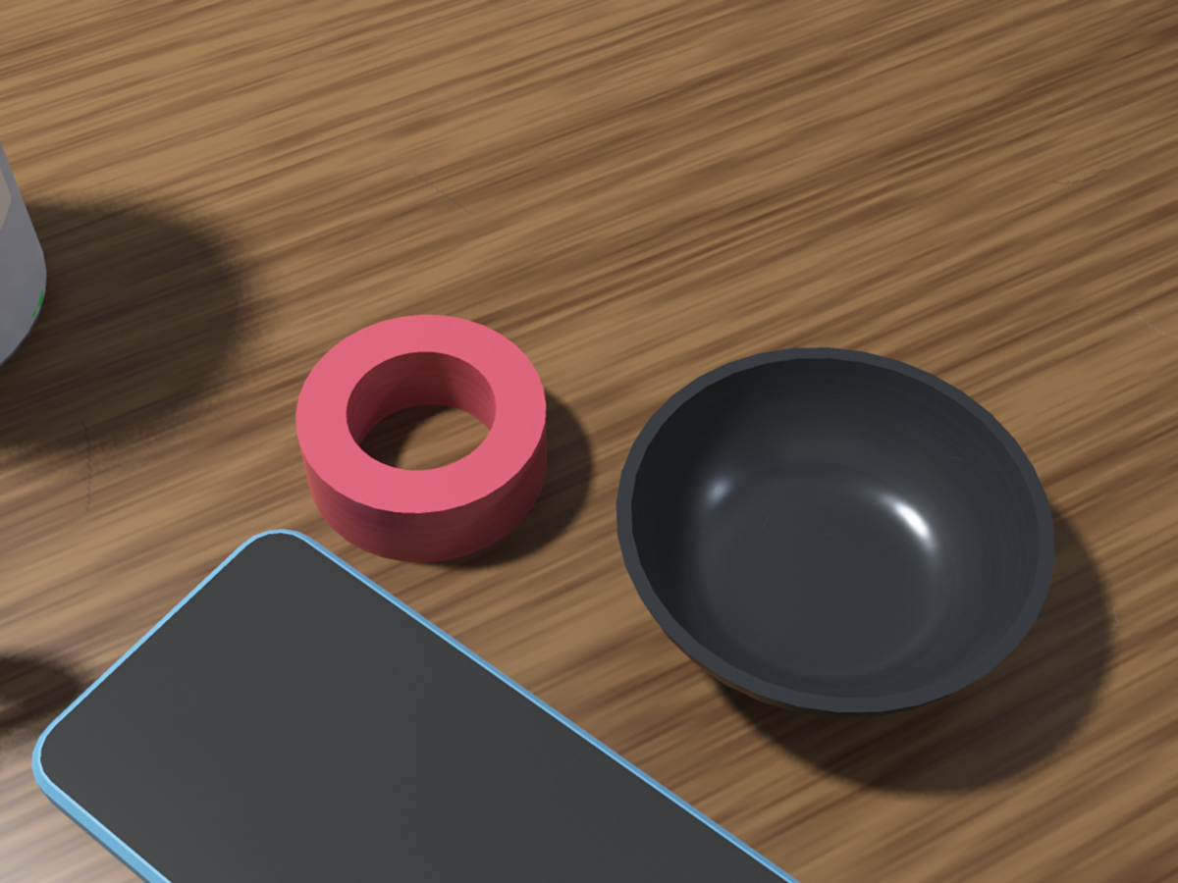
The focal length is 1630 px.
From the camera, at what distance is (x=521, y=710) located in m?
0.318

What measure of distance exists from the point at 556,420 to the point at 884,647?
0.091 meters

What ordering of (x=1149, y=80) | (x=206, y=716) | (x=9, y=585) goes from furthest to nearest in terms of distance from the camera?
(x=1149, y=80), (x=9, y=585), (x=206, y=716)

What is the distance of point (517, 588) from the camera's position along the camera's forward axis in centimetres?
34.4

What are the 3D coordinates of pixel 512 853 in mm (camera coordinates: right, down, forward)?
(-14, 76, 301)

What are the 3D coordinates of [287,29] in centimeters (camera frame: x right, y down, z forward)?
(-8.3, -11.3, 45.0)

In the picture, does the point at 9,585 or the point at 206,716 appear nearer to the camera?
the point at 206,716

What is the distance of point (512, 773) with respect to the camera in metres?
0.310

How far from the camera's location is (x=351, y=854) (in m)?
0.300

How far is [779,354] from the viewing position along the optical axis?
347mm

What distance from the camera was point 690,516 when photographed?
0.344 meters

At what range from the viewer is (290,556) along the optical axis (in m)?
0.339

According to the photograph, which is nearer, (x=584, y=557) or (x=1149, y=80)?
(x=584, y=557)

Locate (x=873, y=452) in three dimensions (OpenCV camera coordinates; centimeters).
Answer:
(6.1, 0.2, 35.3)

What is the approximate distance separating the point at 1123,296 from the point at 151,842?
254 mm

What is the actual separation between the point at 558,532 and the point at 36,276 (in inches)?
5.42

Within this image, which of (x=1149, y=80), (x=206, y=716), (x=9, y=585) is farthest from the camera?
(x=1149, y=80)

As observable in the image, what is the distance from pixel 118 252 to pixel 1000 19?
0.247m

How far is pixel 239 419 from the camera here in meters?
0.370

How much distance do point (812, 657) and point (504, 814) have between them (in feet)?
0.233

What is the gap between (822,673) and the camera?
32.8 cm

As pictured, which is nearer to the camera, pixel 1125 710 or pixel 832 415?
pixel 1125 710

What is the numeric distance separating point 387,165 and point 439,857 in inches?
7.50
